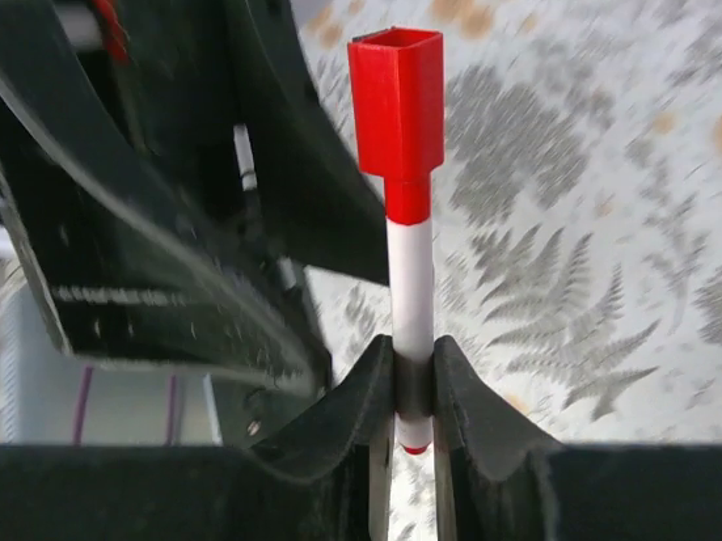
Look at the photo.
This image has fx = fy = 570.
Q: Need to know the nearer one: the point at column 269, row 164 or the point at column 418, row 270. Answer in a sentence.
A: Out of the point at column 269, row 164 and the point at column 418, row 270, closest to the camera is the point at column 418, row 270.
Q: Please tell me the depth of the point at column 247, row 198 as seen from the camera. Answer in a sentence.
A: The point at column 247, row 198 is at a depth of 22.0 centimetres.
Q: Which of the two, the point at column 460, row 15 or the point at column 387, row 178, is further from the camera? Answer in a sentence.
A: Of the pair the point at column 460, row 15 and the point at column 387, row 178, the one farther out is the point at column 460, row 15.
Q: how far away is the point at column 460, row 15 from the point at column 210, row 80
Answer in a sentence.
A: Measured in 3D, the distance from the point at column 210, row 80 to the point at column 460, row 15 is 35.4 centimetres.
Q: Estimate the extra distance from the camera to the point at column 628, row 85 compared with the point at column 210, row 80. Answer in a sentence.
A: The depth of the point at column 628, row 85 exceeds that of the point at column 210, row 80 by 17.6 centimetres.
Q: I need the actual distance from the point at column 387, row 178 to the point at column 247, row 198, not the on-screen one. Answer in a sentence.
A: A string stretched from the point at column 387, row 178 to the point at column 247, row 198 would measure 12.7 centimetres.
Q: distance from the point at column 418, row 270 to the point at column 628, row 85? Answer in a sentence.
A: The distance of the point at column 418, row 270 from the point at column 628, row 85 is about 33.3 centimetres.
